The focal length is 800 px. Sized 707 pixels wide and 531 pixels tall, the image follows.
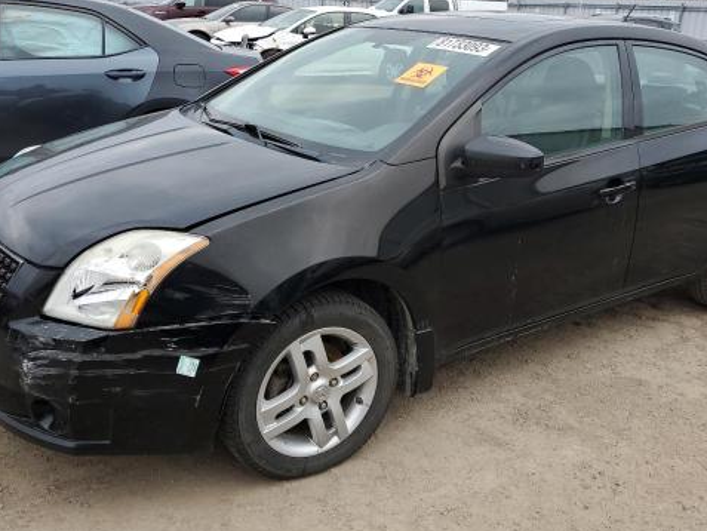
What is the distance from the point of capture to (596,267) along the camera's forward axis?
11.7ft

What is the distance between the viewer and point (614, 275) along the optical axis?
369 centimetres

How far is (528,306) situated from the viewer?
336 centimetres

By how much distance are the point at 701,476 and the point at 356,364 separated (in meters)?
1.35

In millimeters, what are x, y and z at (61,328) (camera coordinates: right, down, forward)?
(-859, 185, 2376)

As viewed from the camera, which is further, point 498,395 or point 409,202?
point 498,395

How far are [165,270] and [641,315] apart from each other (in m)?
3.00

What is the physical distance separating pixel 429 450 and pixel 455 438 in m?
0.15

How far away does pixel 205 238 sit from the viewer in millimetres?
2479

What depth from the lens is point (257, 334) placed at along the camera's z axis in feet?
8.25

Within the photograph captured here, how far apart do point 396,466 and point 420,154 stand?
3.74ft

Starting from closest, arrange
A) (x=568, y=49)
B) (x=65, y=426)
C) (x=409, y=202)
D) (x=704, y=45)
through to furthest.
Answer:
(x=65, y=426), (x=409, y=202), (x=568, y=49), (x=704, y=45)

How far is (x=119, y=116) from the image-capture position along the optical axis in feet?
19.2

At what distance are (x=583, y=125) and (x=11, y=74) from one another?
161 inches

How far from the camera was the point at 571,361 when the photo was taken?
151 inches

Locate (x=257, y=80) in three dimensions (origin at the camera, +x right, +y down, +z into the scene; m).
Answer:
(-0.47, -0.90, 3.89)

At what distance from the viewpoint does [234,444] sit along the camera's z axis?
2.63m

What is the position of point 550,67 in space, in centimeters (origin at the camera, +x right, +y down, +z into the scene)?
(84, -84, 335)

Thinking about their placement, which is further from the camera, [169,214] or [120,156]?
[120,156]

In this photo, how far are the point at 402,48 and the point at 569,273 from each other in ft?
4.09

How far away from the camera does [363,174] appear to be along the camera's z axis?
9.24 feet

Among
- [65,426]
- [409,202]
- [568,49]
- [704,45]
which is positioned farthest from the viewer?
[704,45]
